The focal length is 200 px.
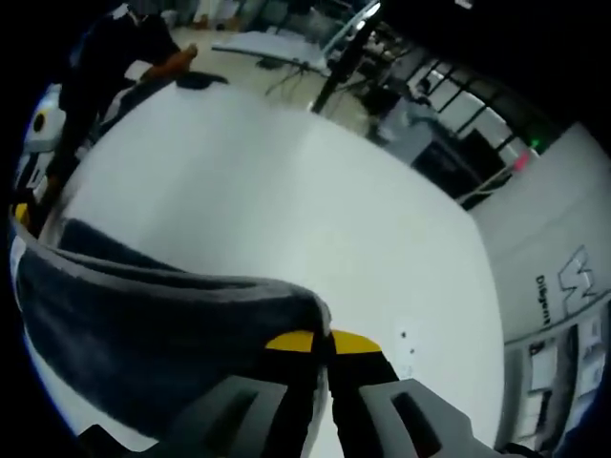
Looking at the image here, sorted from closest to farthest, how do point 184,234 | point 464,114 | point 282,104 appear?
point 184,234
point 282,104
point 464,114

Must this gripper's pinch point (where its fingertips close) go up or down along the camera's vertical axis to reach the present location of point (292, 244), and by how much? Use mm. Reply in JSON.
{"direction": "up", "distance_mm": 47}

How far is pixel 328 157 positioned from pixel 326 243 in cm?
18.9

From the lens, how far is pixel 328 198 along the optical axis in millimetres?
313

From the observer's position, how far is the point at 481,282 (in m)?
0.476

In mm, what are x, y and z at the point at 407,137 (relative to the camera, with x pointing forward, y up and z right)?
(1889, 1105, 986)

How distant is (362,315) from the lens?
0.796 feet

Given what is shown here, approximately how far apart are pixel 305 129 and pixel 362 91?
12.191 feet

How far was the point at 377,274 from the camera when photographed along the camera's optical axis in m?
0.287

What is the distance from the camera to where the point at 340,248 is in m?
0.277

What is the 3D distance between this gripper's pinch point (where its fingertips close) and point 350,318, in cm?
11.8

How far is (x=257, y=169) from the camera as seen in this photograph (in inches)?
10.85

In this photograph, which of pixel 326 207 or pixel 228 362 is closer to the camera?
pixel 228 362

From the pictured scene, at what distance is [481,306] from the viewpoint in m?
0.419

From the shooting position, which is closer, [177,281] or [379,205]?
[177,281]

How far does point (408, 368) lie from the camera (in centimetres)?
23.1

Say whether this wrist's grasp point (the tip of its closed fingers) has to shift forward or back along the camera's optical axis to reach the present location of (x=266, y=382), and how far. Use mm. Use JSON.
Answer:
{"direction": "back", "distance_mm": 69}

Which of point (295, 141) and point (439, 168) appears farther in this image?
point (439, 168)

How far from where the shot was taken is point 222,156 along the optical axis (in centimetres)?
25.9

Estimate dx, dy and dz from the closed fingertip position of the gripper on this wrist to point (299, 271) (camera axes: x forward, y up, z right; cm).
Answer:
(10.6, 1.6, -3.3)

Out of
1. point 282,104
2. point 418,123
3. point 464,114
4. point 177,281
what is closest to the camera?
point 177,281

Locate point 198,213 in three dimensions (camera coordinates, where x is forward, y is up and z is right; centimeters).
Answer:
(20.6, 2.9, -13.9)

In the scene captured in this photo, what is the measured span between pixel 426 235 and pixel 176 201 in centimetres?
46.3

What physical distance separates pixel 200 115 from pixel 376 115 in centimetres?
314.4

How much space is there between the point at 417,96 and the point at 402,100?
0.276m

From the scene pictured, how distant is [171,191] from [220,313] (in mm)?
164

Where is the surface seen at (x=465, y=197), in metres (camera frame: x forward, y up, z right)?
(2.021, 0.514, 1.853)
